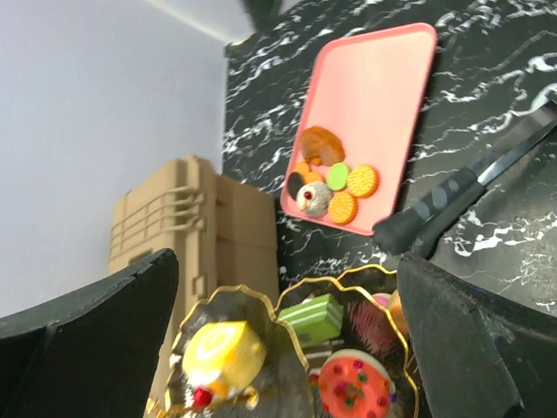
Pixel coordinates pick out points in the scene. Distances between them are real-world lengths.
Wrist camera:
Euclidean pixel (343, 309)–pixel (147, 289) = 28.2 centimetres
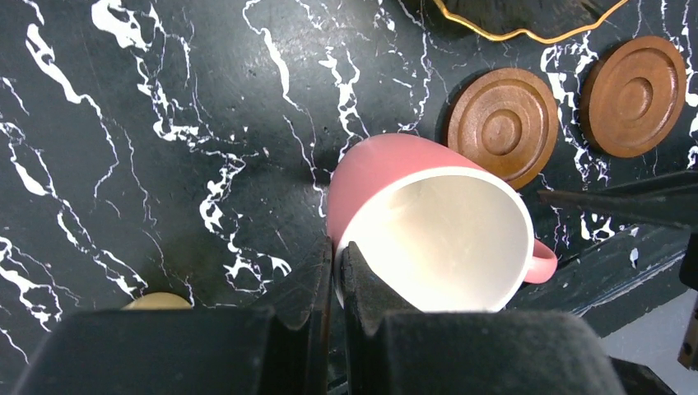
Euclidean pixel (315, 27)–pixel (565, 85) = 23.4 centimetres
